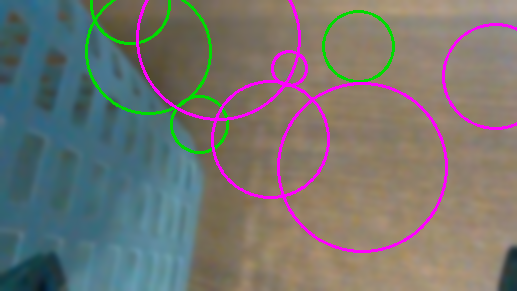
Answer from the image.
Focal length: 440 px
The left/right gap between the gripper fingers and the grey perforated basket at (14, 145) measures 0.09 metres to the left.
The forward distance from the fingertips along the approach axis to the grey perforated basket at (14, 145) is 0.06 metres.
